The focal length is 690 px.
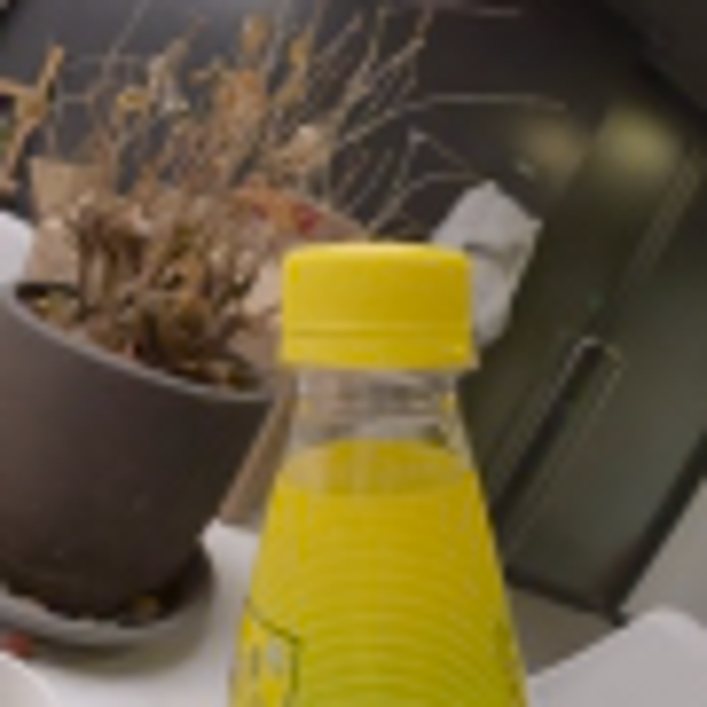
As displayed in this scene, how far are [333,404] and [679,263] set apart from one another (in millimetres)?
3603

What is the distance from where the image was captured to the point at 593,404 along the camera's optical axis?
3296 millimetres

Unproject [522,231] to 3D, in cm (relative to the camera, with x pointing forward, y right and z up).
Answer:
(229.3, 56.4, 43.7)

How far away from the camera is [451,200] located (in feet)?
9.36

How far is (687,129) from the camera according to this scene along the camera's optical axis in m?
3.10

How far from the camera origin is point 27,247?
169.6 cm

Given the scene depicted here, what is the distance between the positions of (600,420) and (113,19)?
2.89 metres

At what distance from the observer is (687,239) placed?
3237 millimetres

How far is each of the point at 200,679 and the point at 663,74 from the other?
3.48m

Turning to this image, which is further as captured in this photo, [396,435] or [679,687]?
[679,687]

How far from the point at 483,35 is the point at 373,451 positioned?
115.33 inches

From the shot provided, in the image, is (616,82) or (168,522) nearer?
(168,522)

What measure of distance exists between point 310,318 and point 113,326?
0.40 meters

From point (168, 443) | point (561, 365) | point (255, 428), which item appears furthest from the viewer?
point (561, 365)

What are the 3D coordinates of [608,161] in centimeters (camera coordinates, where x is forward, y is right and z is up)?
(304.4, 117.6, 97.7)

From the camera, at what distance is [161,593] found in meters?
0.53

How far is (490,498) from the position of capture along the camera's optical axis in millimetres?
3286

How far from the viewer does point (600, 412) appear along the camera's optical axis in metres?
3.33

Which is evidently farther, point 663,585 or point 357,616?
point 663,585

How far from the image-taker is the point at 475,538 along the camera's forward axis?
10.0 cm

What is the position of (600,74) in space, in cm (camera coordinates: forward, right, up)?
(279.1, 106.8, 133.0)

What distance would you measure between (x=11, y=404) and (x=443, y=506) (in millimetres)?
385

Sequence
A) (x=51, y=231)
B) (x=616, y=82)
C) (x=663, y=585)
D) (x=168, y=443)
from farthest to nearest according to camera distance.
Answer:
(x=663, y=585)
(x=616, y=82)
(x=51, y=231)
(x=168, y=443)
